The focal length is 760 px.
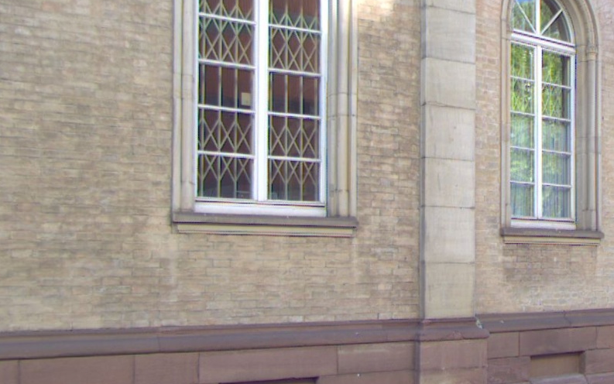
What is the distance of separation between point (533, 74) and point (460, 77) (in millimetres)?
1698

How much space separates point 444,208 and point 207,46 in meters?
2.45

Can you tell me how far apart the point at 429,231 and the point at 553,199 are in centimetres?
248

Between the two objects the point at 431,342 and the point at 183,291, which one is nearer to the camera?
the point at 183,291

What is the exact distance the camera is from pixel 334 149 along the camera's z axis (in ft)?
22.1

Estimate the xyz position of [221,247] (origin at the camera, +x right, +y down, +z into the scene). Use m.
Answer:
(-0.67, 0.43, 6.30)

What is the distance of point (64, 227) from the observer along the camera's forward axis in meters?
5.91

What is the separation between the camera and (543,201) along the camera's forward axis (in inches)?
336

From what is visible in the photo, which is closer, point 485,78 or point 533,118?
point 485,78

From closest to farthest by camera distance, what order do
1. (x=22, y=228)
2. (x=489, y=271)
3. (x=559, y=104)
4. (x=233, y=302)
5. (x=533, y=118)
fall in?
1. (x=22, y=228)
2. (x=233, y=302)
3. (x=489, y=271)
4. (x=533, y=118)
5. (x=559, y=104)

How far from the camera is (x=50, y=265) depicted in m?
5.90

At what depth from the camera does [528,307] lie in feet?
25.5

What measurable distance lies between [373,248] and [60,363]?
2.64m

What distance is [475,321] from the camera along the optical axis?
710 cm

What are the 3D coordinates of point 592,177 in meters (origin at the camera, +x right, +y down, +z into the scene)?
(3.26, -0.17, 8.37)

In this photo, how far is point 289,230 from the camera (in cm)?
650

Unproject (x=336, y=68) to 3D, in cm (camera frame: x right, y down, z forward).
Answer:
(27, -103, 677)

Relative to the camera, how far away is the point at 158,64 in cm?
626

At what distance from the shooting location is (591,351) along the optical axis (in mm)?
8120

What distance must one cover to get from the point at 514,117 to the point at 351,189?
8.65 ft

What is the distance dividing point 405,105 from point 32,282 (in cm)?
335

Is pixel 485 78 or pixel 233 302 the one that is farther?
pixel 485 78

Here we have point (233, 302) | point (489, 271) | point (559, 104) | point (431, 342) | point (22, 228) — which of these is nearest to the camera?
point (22, 228)
